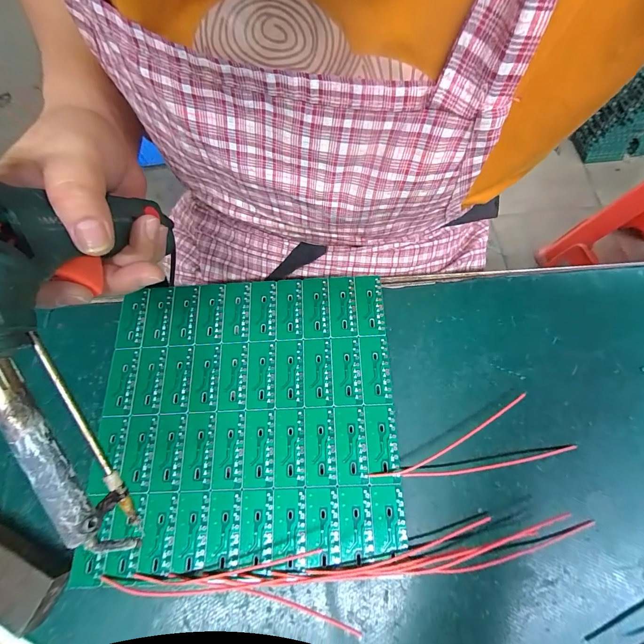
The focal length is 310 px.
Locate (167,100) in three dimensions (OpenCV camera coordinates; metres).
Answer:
(-0.085, -0.121, 0.169)

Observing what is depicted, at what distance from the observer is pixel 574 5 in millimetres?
108

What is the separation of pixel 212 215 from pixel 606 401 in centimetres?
37.6

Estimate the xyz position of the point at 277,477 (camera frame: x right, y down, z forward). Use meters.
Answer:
(-0.028, 0.097, 0.194)

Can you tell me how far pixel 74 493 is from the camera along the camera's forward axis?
0.418ft

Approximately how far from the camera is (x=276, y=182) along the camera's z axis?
7.84 inches

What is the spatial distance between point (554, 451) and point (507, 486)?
0.038m

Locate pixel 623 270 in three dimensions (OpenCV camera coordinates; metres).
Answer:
(0.225, -0.038, 0.231)

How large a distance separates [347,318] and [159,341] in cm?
13.9

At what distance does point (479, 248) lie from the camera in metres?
0.349

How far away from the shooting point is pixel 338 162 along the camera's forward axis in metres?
0.181

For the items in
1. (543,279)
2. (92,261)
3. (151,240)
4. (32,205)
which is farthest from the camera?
(543,279)

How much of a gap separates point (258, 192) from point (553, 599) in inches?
11.91

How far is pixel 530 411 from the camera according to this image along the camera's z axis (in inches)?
8.14

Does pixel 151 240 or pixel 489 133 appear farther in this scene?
pixel 151 240

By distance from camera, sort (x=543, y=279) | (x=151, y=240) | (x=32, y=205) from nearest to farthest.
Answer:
(x=32, y=205) → (x=151, y=240) → (x=543, y=279)

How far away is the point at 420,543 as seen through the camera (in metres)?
0.179

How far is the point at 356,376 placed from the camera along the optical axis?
213mm

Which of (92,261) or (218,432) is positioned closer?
(92,261)

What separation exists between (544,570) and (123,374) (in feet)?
0.958

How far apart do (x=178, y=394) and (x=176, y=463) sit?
0.044 m

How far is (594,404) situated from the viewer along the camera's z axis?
205mm
